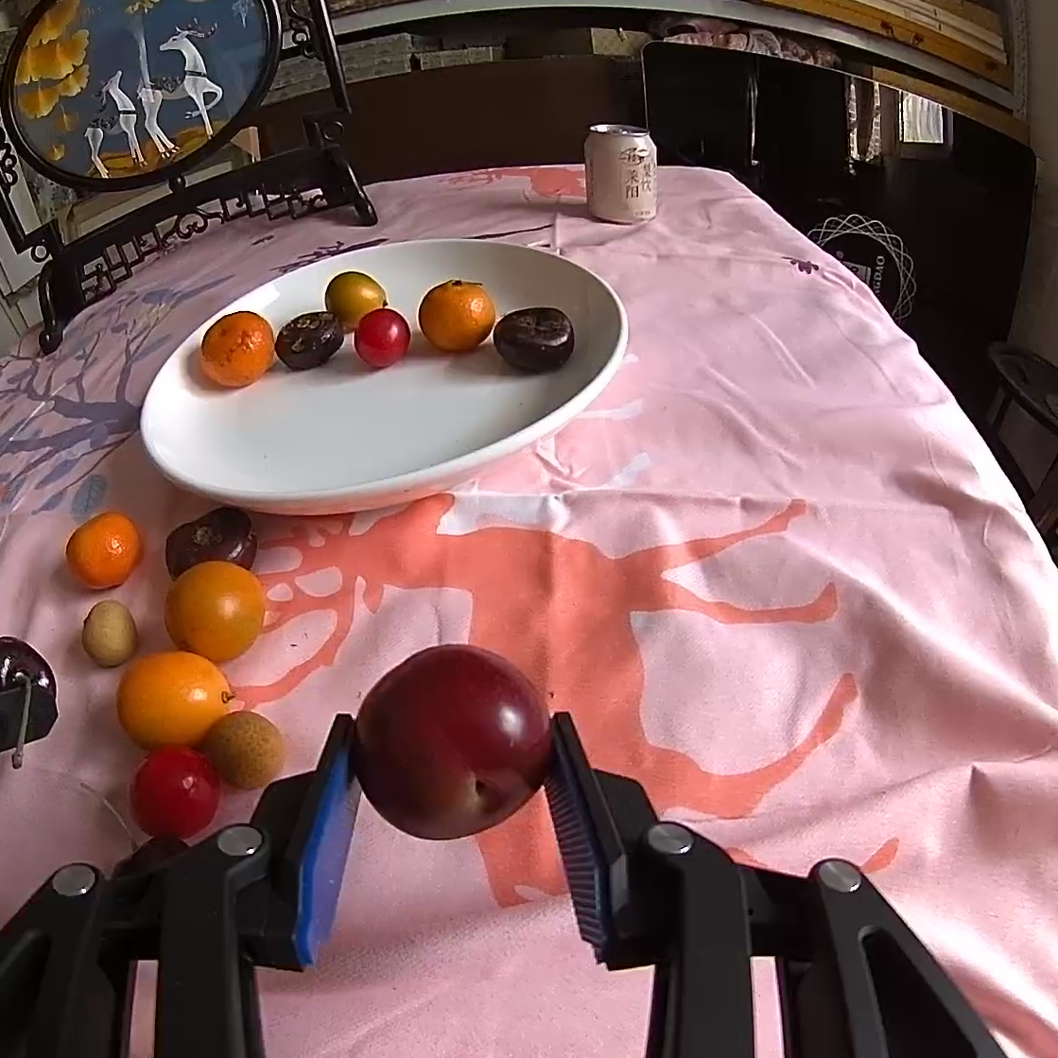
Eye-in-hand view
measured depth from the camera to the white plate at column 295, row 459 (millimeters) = 261
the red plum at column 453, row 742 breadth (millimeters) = 37
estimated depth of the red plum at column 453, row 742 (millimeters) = 100
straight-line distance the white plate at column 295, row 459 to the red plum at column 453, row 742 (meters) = 0.20
